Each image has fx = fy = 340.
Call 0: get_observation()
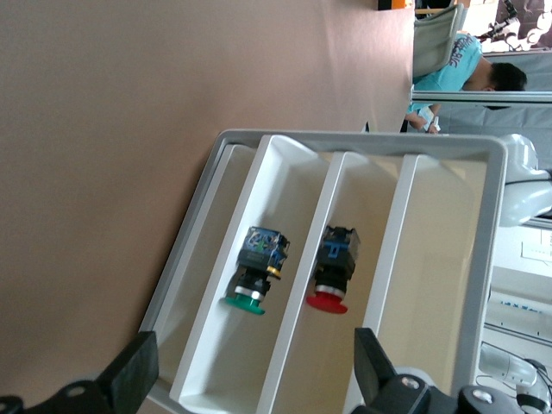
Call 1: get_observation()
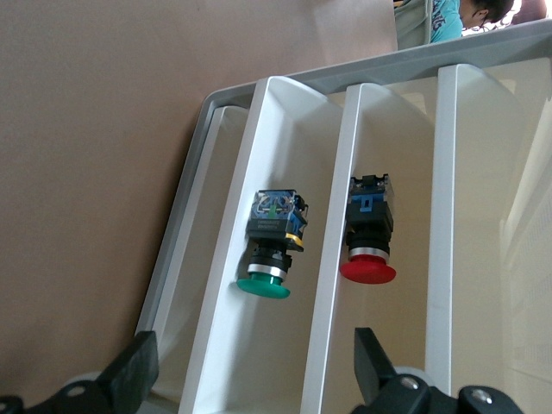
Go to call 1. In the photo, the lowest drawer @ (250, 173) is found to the left of the gripper.
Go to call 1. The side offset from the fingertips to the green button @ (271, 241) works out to 5 millimeters to the right.
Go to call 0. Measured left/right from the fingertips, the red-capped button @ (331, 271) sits 59 millimeters to the right.
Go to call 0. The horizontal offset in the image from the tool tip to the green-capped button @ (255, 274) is 11 millimeters to the left.
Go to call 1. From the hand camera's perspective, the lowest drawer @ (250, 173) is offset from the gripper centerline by 82 millimeters up.
